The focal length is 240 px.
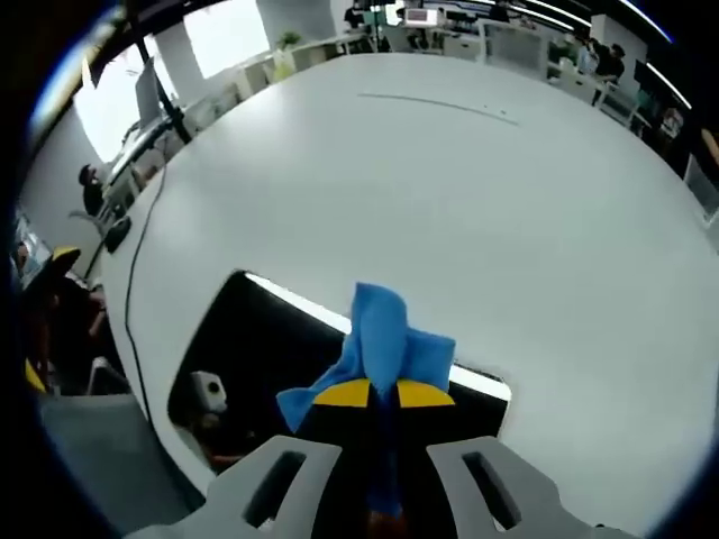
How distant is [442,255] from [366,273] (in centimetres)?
5.6

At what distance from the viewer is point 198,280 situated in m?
0.186

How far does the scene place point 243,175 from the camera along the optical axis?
261 mm

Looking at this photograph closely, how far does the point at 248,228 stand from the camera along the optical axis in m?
0.207

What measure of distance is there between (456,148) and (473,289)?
0.585 feet

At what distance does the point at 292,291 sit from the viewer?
0.547 ft

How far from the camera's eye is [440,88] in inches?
14.14

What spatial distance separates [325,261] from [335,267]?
1.1 cm

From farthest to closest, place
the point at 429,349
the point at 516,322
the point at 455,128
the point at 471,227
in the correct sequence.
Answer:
the point at 455,128 → the point at 471,227 → the point at 516,322 → the point at 429,349

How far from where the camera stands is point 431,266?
6.46 inches

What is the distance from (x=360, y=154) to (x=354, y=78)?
419 millimetres

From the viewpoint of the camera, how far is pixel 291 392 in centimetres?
11.6

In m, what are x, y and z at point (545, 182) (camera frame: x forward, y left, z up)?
(0.198, -0.194, 0.103)

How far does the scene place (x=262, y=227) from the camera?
0.672 feet

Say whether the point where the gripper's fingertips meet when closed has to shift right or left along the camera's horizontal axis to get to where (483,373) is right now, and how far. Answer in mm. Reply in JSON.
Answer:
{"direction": "right", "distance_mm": 55}

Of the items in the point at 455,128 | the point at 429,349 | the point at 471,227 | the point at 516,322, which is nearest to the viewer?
the point at 429,349

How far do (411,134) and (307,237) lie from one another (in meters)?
0.190

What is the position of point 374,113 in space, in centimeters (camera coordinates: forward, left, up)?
(30.1, -0.4, 24.4)

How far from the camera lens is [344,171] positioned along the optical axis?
230mm

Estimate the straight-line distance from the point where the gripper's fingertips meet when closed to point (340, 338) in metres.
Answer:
0.038

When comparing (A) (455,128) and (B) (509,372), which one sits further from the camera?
(A) (455,128)

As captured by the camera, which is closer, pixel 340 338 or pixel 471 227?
pixel 340 338

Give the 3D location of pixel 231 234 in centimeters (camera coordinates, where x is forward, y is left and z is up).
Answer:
(20.8, 14.1, 4.1)

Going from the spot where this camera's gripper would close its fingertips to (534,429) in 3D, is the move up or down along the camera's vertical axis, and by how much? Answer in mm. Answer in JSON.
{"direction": "down", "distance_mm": 42}

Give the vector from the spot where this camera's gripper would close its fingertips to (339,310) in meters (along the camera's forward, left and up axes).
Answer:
(0.028, 0.032, 0.032)

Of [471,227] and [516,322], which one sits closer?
[516,322]

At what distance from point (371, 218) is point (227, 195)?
19.4cm
